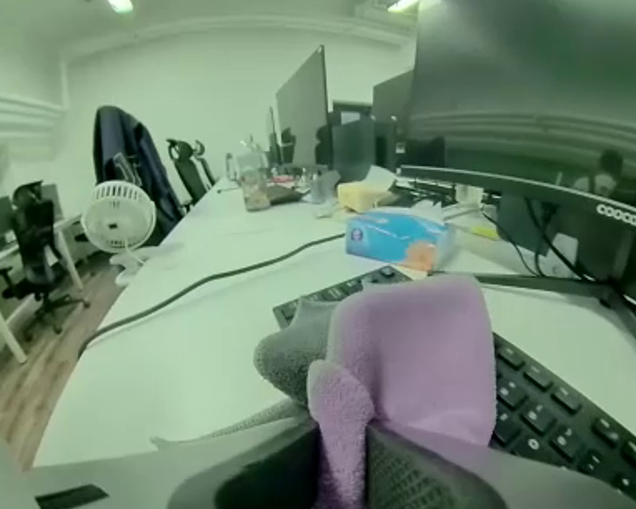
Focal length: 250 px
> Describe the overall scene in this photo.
This is an office with a long white desk holding monitors, a black keyboard, a blue tissue box and assorted clutter. A white fan and black office chairs stand to the left, one with a dark jacket over it. In the foreground, a gripper is at some soft fabric above the desk.
> Who's closer to the camera, the purple cloth at (417,351) or pixel (555,120)?
purple cloth at (417,351)
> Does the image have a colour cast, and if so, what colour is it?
Yes, the whole image has a greenish tint.
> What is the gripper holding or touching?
Soft purple and grey cloth
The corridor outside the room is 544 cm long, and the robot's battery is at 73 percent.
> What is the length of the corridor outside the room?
544 cm
